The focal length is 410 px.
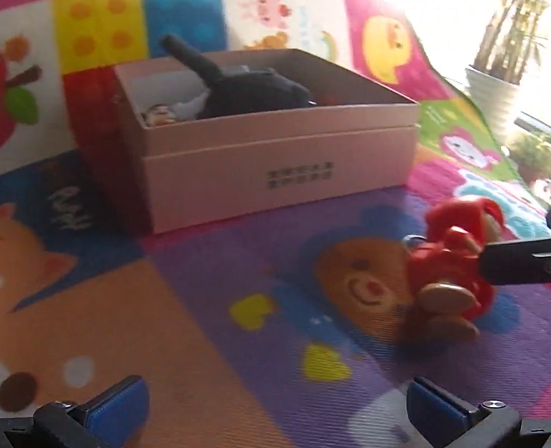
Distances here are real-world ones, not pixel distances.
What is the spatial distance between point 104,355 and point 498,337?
0.662 feet

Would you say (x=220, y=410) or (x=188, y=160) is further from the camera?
(x=188, y=160)

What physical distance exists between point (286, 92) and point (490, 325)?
8.35 inches

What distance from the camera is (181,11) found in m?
0.423

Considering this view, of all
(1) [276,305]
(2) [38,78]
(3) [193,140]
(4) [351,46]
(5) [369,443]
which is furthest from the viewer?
(4) [351,46]

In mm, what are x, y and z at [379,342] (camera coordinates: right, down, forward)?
(51, 56, 186)

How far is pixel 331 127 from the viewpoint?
26.0cm

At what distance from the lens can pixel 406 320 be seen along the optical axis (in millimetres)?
199

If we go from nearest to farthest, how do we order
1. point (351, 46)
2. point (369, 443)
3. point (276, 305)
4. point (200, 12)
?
point (369, 443)
point (276, 305)
point (200, 12)
point (351, 46)

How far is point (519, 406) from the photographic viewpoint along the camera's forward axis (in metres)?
0.154

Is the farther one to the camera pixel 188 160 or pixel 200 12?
pixel 200 12

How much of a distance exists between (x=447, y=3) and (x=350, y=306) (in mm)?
2184

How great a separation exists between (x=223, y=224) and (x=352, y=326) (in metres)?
0.108

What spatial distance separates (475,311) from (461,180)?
19.1 cm

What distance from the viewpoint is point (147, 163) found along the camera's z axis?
0.216m

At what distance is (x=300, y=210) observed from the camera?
277 mm

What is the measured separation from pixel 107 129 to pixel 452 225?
1.098ft

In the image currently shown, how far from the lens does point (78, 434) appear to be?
0.243 ft

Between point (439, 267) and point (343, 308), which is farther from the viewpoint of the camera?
point (343, 308)

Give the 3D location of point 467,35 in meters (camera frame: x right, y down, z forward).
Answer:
(0.920, -0.951, 1.682)

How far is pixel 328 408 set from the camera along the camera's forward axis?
15.3cm

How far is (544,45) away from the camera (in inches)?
54.98

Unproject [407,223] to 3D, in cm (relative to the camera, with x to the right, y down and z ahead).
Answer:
(9.2, -0.2, 27.4)
